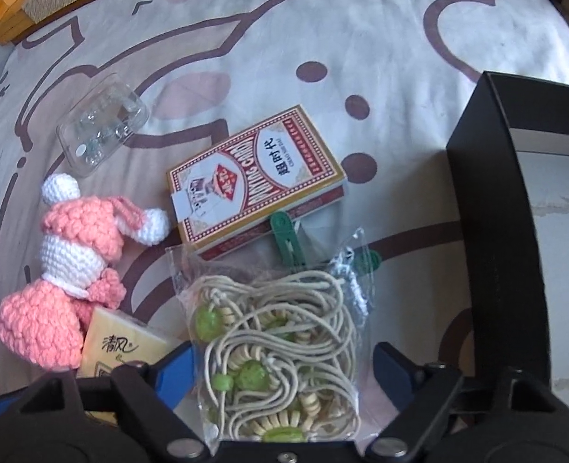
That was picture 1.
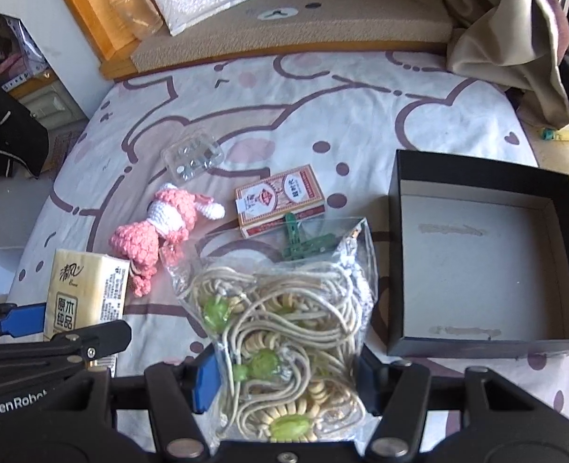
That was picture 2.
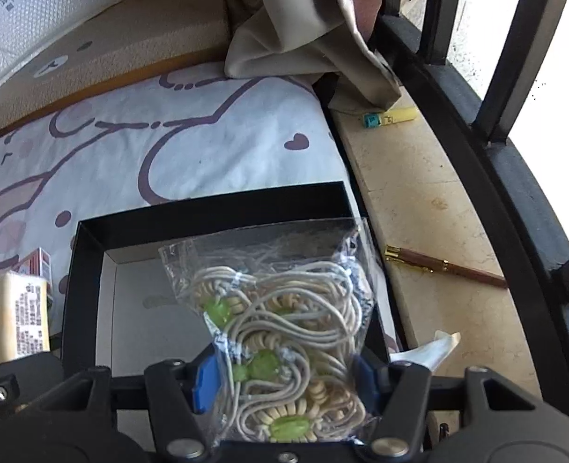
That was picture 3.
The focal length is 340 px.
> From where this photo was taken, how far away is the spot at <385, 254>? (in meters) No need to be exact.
0.33 meters
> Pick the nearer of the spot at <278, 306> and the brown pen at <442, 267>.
The spot at <278, 306>
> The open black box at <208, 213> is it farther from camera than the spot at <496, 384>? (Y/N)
Y
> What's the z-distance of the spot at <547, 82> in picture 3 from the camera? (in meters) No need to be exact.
0.19 meters
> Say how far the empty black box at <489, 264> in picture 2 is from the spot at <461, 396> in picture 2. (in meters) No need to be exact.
0.28 meters
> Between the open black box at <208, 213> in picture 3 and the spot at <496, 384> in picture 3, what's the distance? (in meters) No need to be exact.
0.22 meters
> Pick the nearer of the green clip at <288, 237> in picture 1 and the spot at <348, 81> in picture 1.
The green clip at <288, 237> in picture 1
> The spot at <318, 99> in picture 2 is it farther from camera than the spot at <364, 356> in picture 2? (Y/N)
Y
